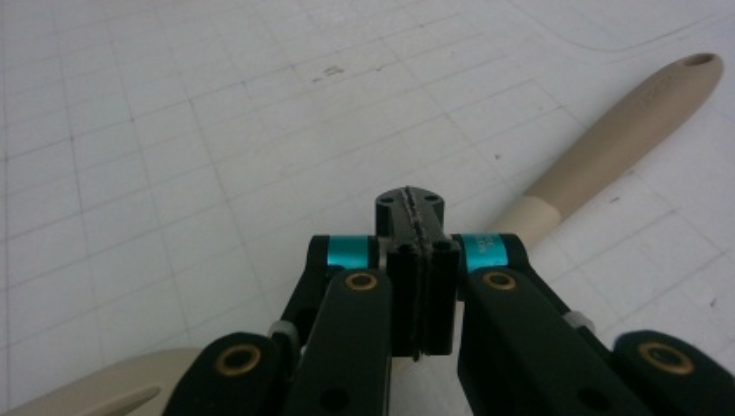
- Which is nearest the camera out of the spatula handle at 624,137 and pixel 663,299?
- Pixel 663,299
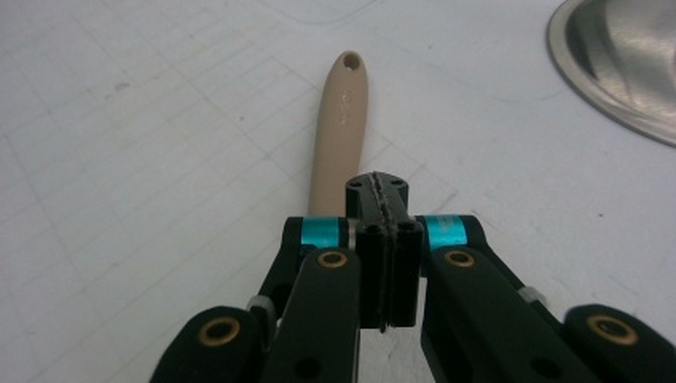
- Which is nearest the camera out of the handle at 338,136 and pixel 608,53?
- The handle at 338,136
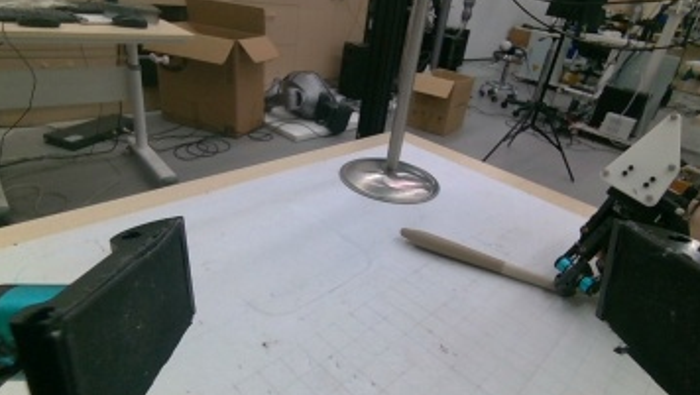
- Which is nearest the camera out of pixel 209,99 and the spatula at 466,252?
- The spatula at 466,252
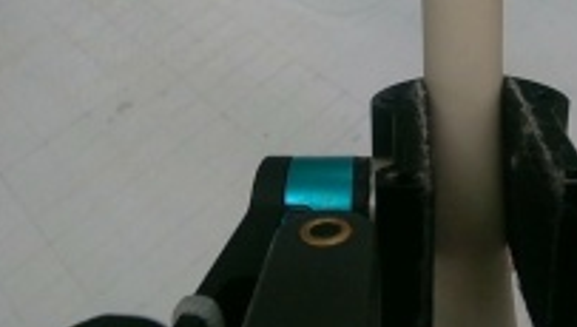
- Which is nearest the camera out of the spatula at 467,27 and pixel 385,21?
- The spatula at 467,27
